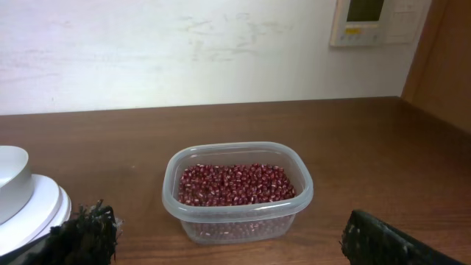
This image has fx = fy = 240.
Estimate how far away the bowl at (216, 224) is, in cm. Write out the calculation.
True size ≈ 15.5 cm
Opposite edges: (162, 196), (312, 189)
Size in pixels = sqrt((312 - 162)^2 + (196 - 189)^2) = 150 px
Distance from the camera = focal length * true size / size in pixels = 240 * 15.5 / 150 = 24.8 cm
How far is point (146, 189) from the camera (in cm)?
35.4
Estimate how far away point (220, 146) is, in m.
0.32
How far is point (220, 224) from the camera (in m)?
0.24
